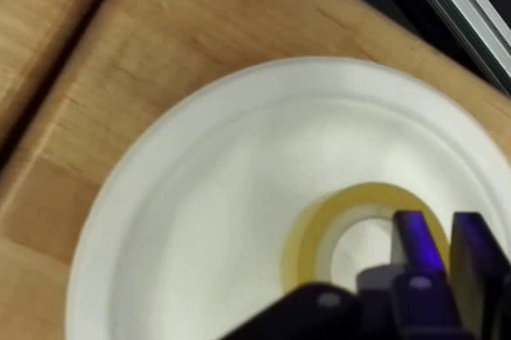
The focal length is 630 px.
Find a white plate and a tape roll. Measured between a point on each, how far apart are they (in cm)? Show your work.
White plate: pixel (309, 126), depth ≈ 19.9 cm
Tape roll: pixel (370, 200), depth ≈ 20.7 cm
Offset across the image ≈ 3.1 cm
Depth offset = 20.7 - 19.9 = 0.8 cm
Distance = √(offset across the image² + depth offset²) = √(3.1² + 0.8²) = 3.2 cm
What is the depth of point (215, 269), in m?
0.194
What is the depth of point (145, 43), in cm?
20.0
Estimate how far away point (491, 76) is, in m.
0.473
